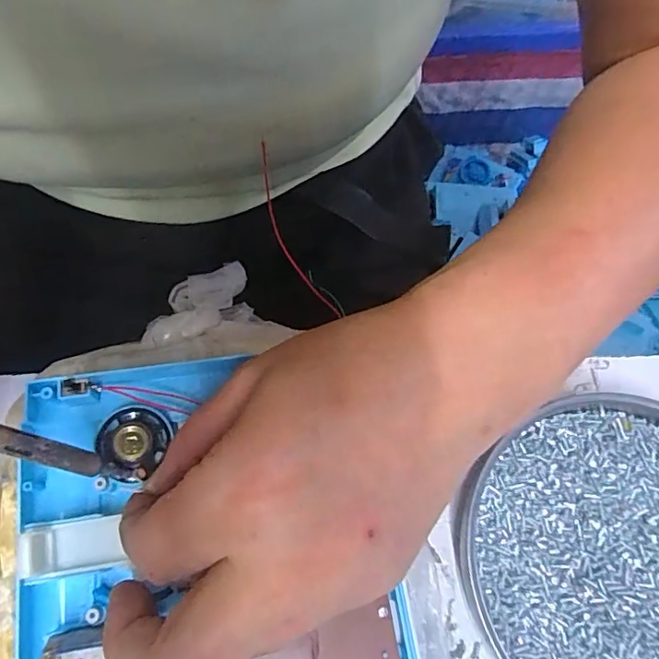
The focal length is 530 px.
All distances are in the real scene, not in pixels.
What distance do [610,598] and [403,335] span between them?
0.16 meters

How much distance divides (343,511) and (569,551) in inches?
5.78

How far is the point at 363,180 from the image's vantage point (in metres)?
0.36

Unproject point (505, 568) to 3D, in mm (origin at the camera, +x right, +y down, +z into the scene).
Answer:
(72, 101, 225)

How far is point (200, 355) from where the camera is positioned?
219 millimetres

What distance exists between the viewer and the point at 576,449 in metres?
0.24

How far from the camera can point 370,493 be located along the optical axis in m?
0.14

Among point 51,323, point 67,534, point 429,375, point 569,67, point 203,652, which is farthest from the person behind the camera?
point 569,67

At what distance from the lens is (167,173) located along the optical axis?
246 millimetres

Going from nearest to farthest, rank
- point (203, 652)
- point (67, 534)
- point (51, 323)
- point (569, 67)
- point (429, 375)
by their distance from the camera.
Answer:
point (203, 652)
point (429, 375)
point (67, 534)
point (51, 323)
point (569, 67)

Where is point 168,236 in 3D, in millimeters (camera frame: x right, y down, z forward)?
(-116, -64, 365)

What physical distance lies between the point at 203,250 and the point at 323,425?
258mm

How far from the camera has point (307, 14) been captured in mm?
180

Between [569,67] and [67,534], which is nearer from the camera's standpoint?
[67,534]

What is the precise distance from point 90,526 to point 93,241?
0.737 ft

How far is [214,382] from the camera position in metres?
0.21

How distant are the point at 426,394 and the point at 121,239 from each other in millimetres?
280

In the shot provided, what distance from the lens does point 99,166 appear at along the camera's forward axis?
0.23 metres

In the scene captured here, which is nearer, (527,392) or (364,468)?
(364,468)

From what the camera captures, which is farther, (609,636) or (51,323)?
(51,323)

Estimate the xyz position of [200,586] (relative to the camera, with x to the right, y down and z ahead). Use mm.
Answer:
(-35, 69, 137)

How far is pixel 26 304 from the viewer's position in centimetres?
34.6

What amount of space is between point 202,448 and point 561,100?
0.83m
